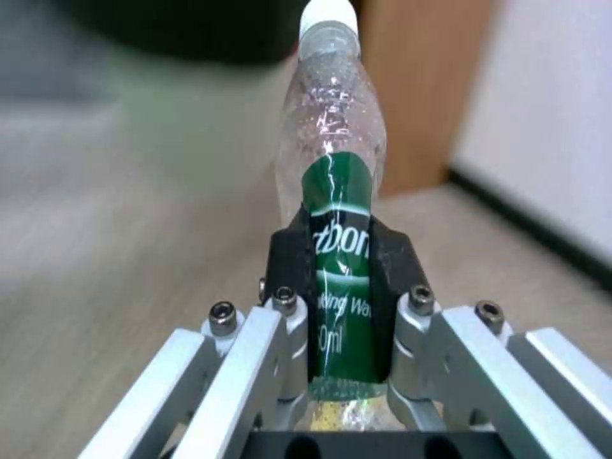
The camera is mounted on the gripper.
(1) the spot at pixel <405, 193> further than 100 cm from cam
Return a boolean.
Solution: False
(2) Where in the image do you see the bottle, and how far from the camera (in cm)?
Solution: <336, 210>, 12 cm
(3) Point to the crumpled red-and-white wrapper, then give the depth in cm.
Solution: No crumpled red-and-white wrapper visible
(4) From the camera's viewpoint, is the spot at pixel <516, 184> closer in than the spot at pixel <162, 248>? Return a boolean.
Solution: False
